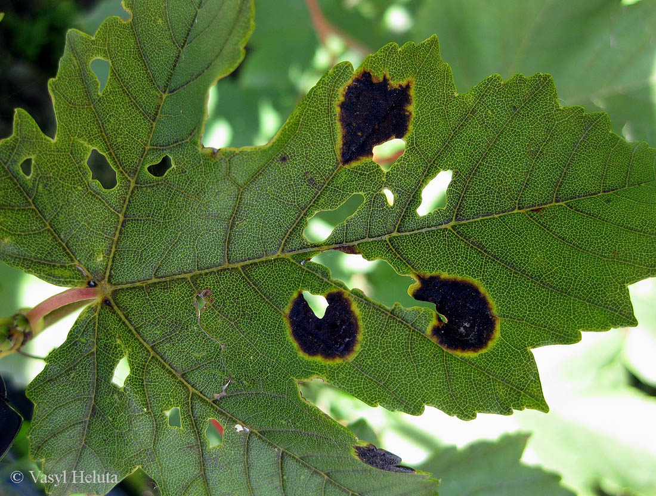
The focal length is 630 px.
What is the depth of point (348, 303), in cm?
11.8
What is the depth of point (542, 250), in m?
0.108
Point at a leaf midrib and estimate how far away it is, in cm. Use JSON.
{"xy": [386, 236], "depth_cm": 11.4}
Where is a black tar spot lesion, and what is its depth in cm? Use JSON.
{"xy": [372, 115], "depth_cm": 11.2}
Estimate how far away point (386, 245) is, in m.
0.114
